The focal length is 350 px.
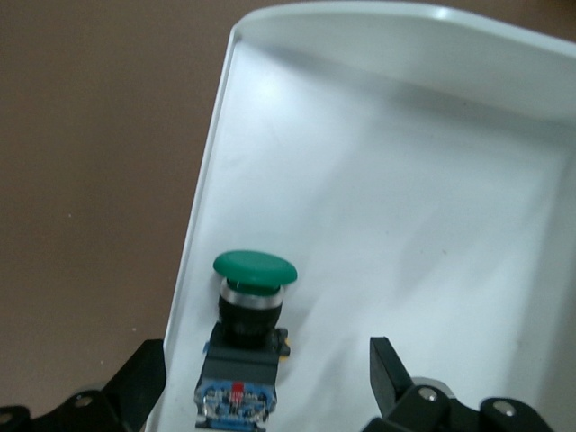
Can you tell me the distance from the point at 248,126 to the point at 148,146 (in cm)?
11.1

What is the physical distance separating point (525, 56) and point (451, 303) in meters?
0.123

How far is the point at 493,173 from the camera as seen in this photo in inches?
7.31

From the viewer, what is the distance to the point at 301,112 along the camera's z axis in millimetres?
174

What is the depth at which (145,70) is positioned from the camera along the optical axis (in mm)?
242

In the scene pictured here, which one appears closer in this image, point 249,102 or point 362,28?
point 362,28

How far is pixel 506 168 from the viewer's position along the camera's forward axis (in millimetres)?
186

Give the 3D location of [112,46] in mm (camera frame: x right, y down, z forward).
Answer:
(-122, -118, 239)

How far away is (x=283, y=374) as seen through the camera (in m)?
0.186

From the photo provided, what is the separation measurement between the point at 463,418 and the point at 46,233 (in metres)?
0.274

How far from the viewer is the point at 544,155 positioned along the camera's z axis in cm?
18.7

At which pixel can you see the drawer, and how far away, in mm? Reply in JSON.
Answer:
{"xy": [405, 216], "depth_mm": 183}

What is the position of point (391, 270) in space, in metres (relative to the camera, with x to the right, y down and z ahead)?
(0.054, 0.028, 0.185)

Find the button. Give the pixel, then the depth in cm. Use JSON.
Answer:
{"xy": [245, 347], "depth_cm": 15.3}

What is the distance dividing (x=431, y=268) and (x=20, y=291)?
28.1cm

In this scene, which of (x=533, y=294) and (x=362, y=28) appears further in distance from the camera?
(x=533, y=294)

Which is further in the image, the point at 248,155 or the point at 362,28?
the point at 248,155

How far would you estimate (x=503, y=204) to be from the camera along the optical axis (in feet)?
0.615

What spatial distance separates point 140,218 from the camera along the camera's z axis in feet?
0.827
